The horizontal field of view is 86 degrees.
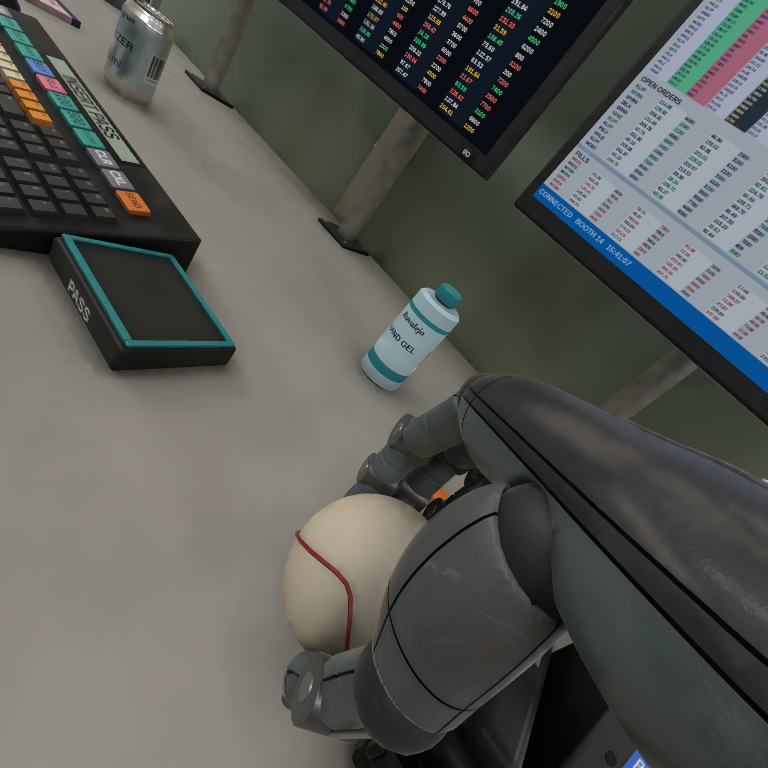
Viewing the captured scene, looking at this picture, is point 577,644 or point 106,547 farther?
point 106,547

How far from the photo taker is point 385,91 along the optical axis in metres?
0.546

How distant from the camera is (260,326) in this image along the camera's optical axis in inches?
16.29

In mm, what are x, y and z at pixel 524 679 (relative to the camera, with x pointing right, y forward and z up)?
(77, 222, -161)

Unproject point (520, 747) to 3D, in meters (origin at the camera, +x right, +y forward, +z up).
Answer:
(0.064, 0.192, -0.171)

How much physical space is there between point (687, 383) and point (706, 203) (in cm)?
36.3

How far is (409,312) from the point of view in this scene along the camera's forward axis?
445 millimetres

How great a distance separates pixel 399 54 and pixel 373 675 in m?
0.659

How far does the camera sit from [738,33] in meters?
0.361

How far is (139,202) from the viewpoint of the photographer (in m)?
0.350

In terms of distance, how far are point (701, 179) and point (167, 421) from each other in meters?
0.503

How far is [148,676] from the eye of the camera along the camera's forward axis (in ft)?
0.562

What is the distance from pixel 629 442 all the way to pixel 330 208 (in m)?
1.015

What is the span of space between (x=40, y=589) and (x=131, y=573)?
34 mm

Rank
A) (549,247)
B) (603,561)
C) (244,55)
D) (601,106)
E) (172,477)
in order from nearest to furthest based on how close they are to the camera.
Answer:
(603,561)
(172,477)
(601,106)
(549,247)
(244,55)

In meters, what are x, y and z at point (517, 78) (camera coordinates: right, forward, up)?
(0.150, 0.458, 0.343)

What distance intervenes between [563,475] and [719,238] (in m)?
0.436

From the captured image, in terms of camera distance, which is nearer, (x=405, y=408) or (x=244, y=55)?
(x=405, y=408)

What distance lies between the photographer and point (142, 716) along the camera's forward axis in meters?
0.162

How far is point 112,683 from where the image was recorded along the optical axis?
0.534ft

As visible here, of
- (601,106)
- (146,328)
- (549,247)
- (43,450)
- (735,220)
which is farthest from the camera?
(549,247)

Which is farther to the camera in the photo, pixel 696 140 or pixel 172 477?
pixel 696 140

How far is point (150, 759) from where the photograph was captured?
6.10 inches
